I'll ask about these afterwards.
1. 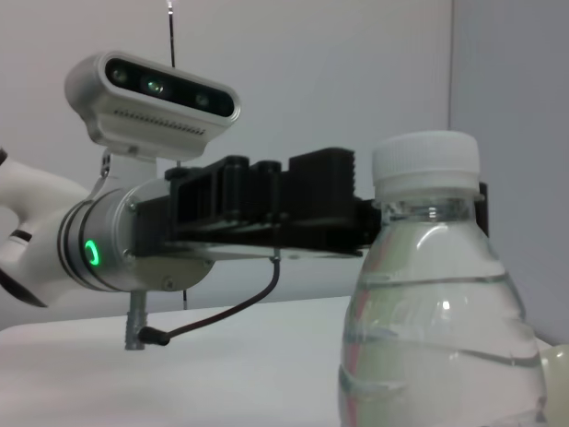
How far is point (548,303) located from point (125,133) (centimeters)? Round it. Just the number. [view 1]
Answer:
55
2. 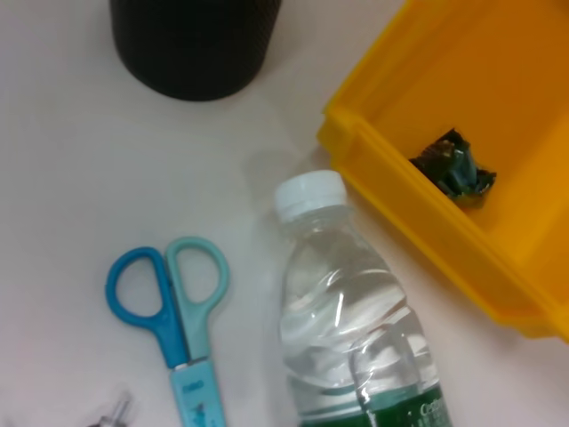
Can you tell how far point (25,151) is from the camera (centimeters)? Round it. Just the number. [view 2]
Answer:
25
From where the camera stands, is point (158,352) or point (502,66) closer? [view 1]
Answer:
point (158,352)
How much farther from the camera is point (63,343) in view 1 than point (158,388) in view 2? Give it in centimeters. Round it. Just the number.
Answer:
38
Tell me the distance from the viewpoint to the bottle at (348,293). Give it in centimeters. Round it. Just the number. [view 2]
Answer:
21
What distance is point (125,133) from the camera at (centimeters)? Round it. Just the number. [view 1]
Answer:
26
